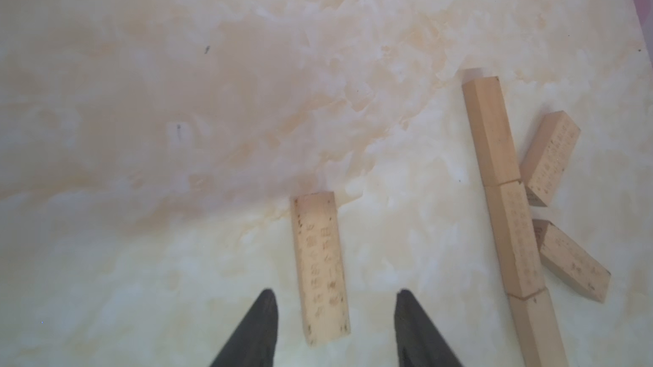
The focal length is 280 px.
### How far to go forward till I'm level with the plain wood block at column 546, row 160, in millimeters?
Estimated 132 millimeters.

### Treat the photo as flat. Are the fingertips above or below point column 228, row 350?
The fingertips appear above point column 228, row 350 in the photo.

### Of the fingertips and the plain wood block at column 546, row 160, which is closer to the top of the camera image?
The plain wood block at column 546, row 160 is closer to the top edge than the fingertips.

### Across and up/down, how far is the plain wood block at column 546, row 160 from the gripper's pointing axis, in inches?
Move the gripper 6.5 inches right and 1.0 inches down.

